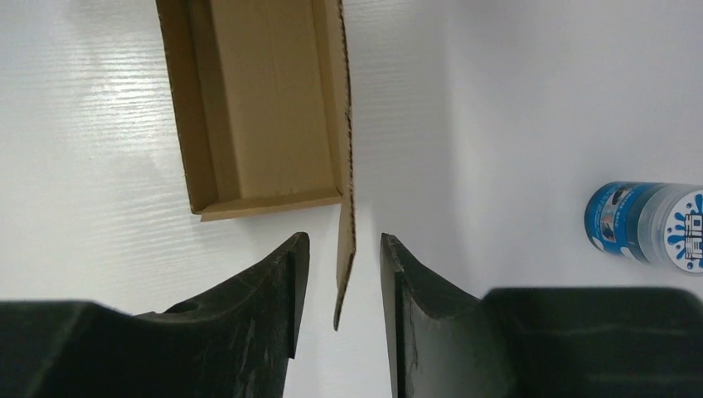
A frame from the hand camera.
- Now find how far the blue-labelled bottle located at (643, 224) is from the spot at (258, 252). Tell me briefly.
- Roughly 28.3 centimeters.
- The blue-labelled bottle located at (643, 224) — depth? Tell me briefly.
- Close to 25.6 centimeters.
- In this picture, how far from the camera is the spot at (357, 39)? Tell me briefly.
- I'd estimate 27.1 centimeters.
- I'm wondering how far the spot at (125, 247) is from the spot at (175, 253). Tell me briefly.
- Somewhere around 3.5 centimeters.
- Give me the depth of the spot at (125, 247). Tell me briefly.
- 26.2 centimeters, roughly.
